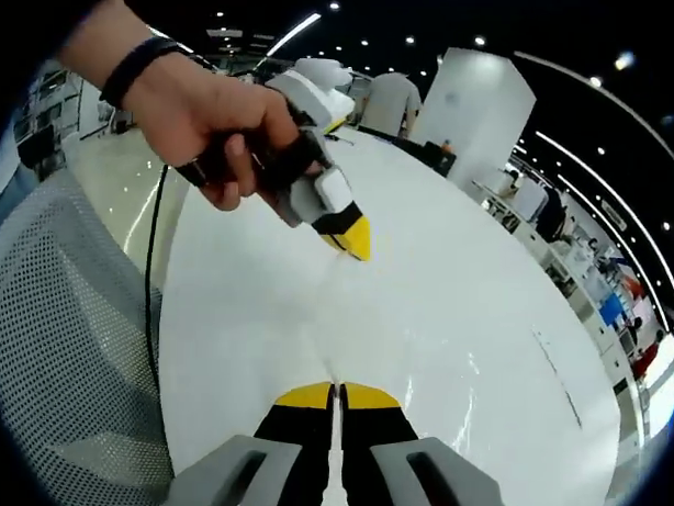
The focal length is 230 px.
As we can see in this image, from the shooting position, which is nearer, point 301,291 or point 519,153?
point 301,291

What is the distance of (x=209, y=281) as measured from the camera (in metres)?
0.21

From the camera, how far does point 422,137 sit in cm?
226.8

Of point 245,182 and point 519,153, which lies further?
point 519,153

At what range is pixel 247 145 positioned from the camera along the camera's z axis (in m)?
0.14

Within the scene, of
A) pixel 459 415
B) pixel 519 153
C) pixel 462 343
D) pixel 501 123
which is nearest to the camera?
pixel 459 415

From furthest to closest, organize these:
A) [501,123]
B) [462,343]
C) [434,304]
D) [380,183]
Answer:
[501,123]
[380,183]
[434,304]
[462,343]

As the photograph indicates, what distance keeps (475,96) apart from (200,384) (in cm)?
280.7

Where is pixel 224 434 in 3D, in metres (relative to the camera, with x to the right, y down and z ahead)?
(-0.082, 0.130, 0.114)

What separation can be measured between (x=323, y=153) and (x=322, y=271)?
0.533 ft

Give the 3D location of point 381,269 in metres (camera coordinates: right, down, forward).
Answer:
(0.063, 0.023, 0.324)

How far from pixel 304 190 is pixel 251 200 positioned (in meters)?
0.23

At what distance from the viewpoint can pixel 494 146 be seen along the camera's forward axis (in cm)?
193.6

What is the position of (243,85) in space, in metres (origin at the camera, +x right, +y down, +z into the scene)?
(-0.057, -0.105, 0.106)

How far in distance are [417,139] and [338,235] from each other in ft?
8.72

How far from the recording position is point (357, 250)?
202 mm

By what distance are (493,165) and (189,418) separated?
2.99m

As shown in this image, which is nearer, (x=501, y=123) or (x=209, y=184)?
(x=209, y=184)

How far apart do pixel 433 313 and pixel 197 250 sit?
312mm

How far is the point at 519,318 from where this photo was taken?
353mm

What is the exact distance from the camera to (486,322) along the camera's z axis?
308 millimetres

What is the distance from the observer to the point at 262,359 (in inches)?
6.85

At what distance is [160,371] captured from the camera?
127 millimetres
